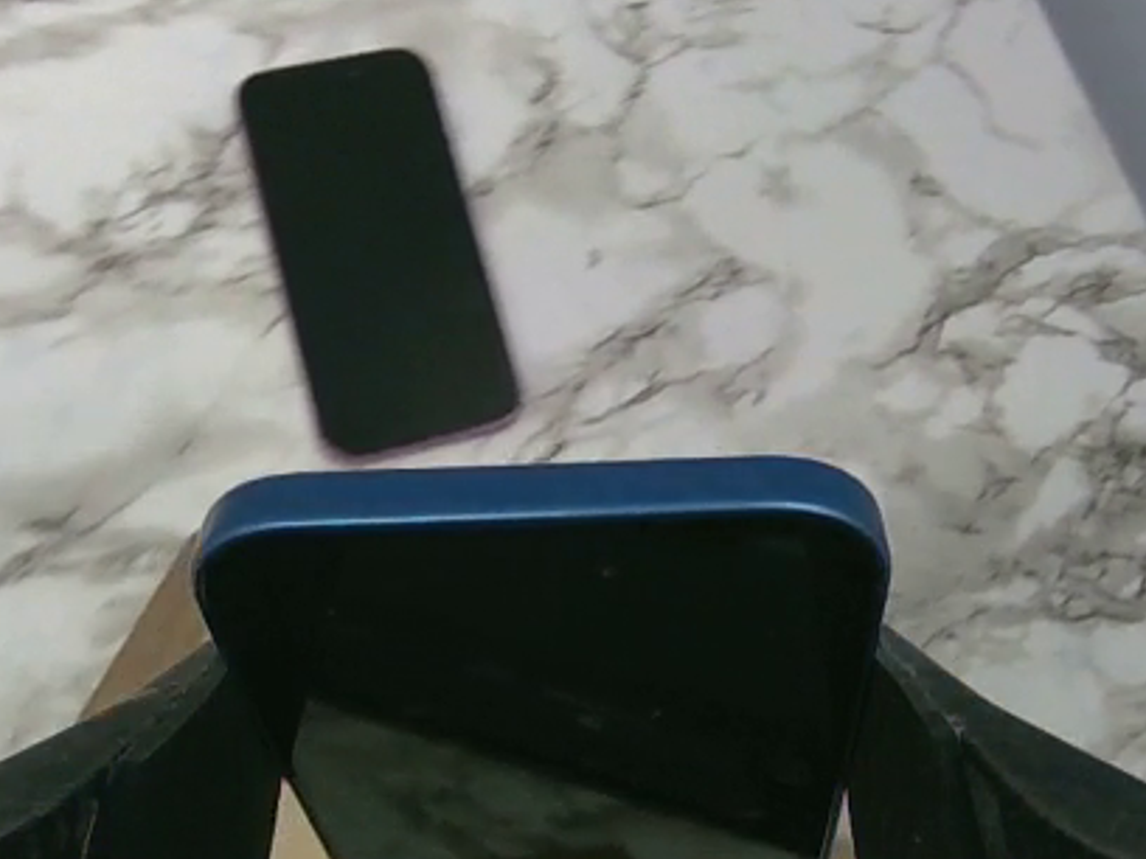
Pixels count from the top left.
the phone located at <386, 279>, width 6.7cm
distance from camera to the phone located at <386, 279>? Roughly 38.3cm from the viewpoint.
